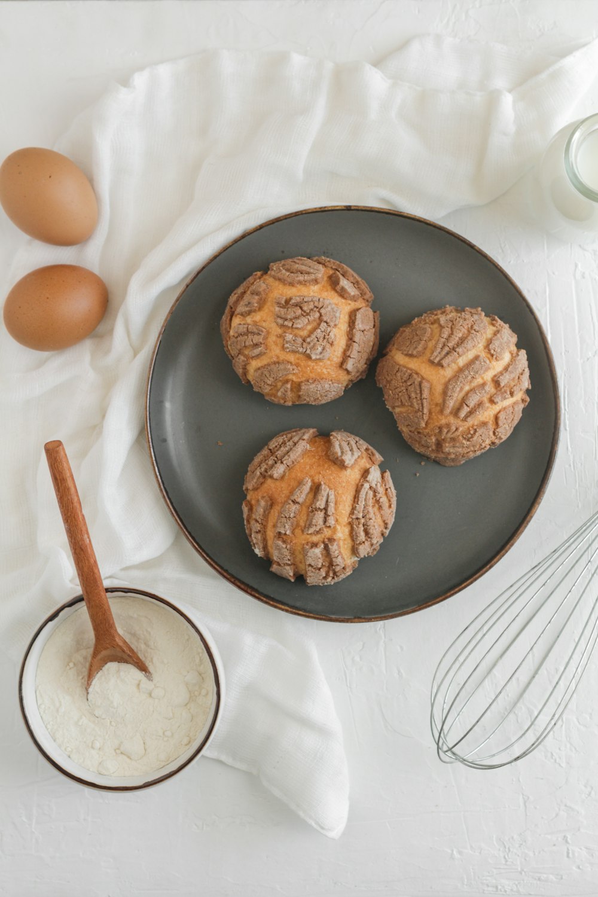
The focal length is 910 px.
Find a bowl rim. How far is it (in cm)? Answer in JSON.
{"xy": [157, 778], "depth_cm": 49.2}
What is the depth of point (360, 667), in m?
0.552
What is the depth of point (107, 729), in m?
0.506
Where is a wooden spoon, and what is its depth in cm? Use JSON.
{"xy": [89, 570], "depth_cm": 47.6}
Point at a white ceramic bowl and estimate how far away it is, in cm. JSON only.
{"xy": [51, 744], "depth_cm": 49.5}
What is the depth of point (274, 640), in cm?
54.4
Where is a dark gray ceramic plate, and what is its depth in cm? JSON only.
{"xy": [247, 421], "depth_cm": 54.6}
